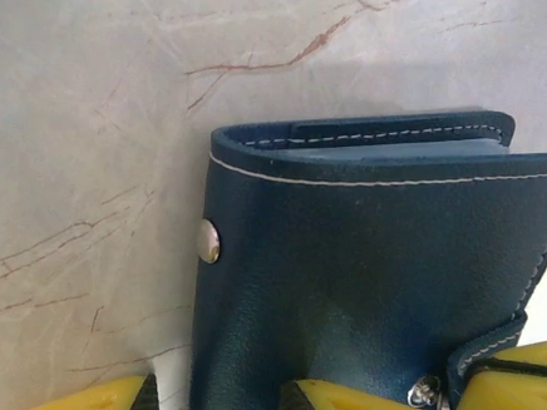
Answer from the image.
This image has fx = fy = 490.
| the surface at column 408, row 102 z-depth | 9.8 centimetres |
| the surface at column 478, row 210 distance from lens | 8.9 centimetres |
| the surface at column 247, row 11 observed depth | 7.3 centimetres |
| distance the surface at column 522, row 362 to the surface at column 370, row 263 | 3.5 centimetres |
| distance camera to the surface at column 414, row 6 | 9.0 centimetres |
